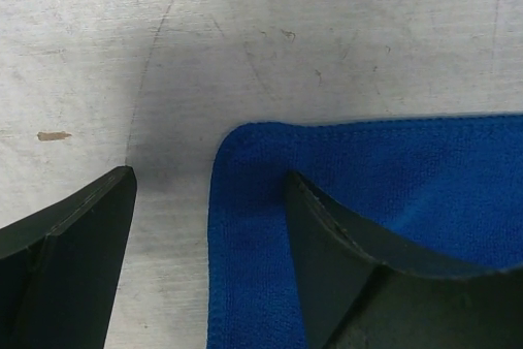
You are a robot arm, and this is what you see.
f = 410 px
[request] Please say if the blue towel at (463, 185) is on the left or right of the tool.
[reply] right
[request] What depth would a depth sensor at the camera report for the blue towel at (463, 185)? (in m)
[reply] about 0.149 m
